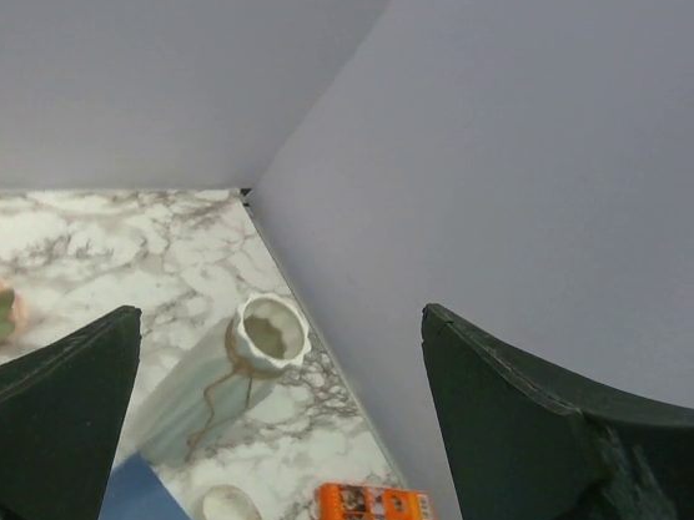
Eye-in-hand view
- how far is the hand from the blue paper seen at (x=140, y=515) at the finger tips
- 43.2 cm.
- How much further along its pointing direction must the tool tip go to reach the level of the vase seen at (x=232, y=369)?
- 10.3 cm.
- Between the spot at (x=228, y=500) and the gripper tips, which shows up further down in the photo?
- The spot at (x=228, y=500).
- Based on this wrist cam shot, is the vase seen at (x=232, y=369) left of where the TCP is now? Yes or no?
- Yes.
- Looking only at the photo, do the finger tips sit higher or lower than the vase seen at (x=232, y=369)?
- Higher.
